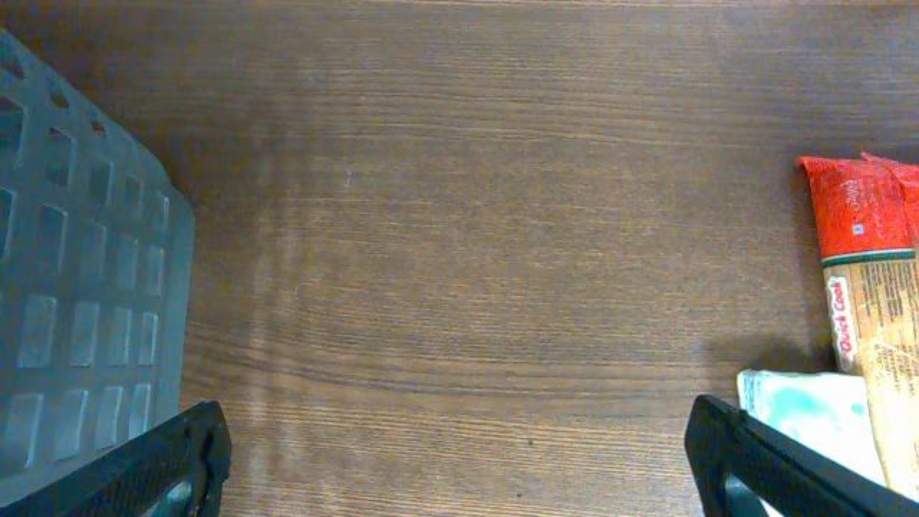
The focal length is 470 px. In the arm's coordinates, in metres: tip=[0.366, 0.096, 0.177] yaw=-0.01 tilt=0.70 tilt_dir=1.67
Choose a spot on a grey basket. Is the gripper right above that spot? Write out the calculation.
Grey basket: at (96, 220)
Spot straight below the gripper: (488, 391)
Offset right in the picture ~ -0.179 m
Offset up in the picture ~ 0.077 m
Picture right, in the arm's axes = (cos(yaw), sin(yaw)) = (cos(-0.01), sin(-0.01)) = (1.000, -0.010)
Picture up, in the arm's axes = (-sin(yaw), cos(yaw)) = (0.010, 1.000)
Move = offset right * picture right + offset up * picture up = -0.179 * (1.000, -0.010) + 0.077 * (0.010, 1.000) = (-0.178, 0.079) m
Target = tip + move = (0.366, 0.096) + (-0.178, 0.079) = (0.188, 0.175) m
Distance to move = sqrt((-0.178)**2 + 0.079**2) = 0.195 m
Lined up (within 0.02 m)? 0.195 >= 0.02, so no
